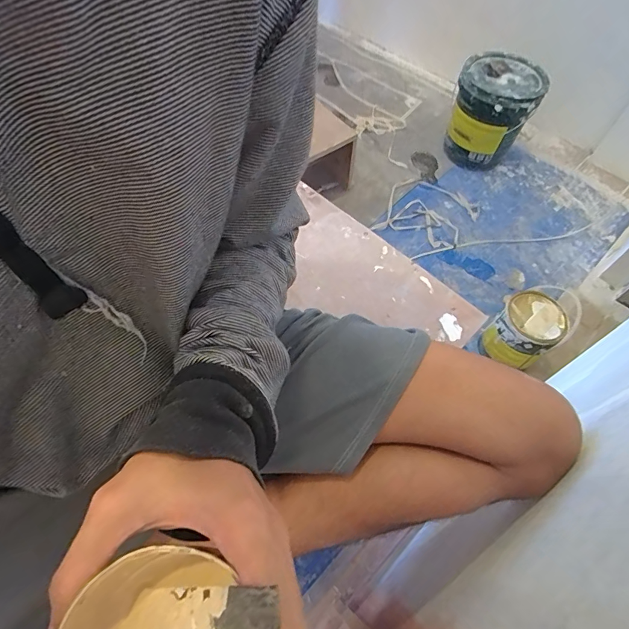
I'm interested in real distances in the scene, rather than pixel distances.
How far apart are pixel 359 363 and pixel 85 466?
252mm

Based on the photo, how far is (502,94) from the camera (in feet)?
4.113

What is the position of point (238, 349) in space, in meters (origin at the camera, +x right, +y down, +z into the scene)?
(-0.051, 0.023, 0.270)

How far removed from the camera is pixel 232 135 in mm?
233

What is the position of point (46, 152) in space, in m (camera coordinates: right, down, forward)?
(-0.133, -0.081, 0.201)

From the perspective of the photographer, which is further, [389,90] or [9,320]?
[389,90]

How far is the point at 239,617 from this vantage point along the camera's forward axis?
15.3 centimetres

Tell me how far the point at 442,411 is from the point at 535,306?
31.67 inches

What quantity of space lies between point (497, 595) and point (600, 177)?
5.526 feet

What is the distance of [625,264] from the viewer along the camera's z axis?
4.344 feet

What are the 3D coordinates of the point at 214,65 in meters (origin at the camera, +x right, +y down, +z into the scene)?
(-0.051, -0.125, 0.203)

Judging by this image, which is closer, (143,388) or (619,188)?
(143,388)

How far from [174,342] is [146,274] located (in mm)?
57

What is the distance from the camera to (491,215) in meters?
1.472

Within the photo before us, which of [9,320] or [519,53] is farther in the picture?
[519,53]

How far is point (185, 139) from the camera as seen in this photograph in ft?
0.700

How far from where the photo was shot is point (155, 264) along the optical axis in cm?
25.6

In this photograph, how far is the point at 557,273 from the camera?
135.9 cm

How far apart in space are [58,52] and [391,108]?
71.68 inches

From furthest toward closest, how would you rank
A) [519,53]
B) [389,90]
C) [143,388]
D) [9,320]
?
[389,90] > [519,53] > [143,388] > [9,320]

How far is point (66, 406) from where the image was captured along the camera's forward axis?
300 mm

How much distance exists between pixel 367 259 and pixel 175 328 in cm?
40.0

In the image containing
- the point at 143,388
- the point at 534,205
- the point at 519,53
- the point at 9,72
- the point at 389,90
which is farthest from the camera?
the point at 389,90
